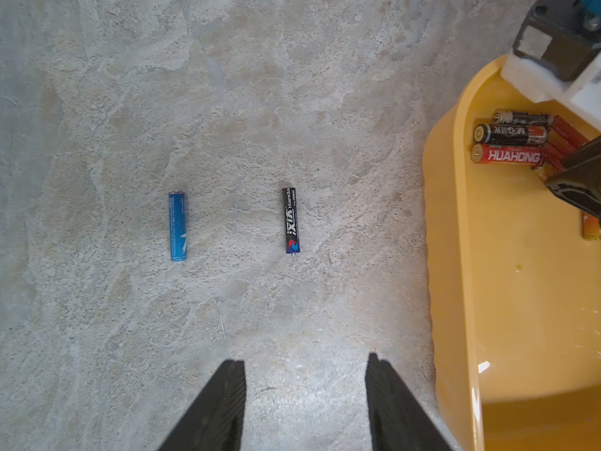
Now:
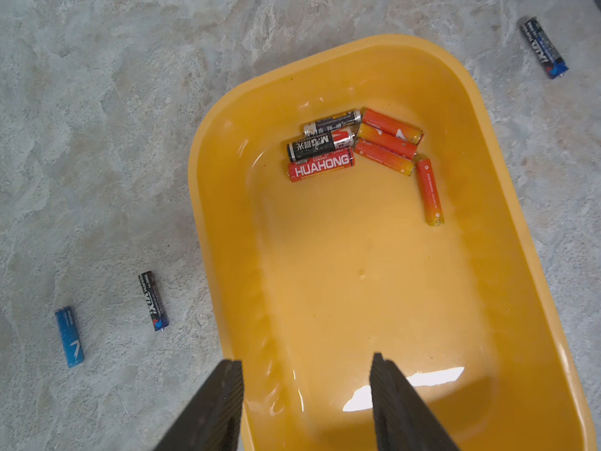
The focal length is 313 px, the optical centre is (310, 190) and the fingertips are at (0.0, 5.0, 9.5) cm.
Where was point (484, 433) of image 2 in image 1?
[596, 431]
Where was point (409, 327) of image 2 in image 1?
[546, 324]
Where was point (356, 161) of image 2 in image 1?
[543, 163]
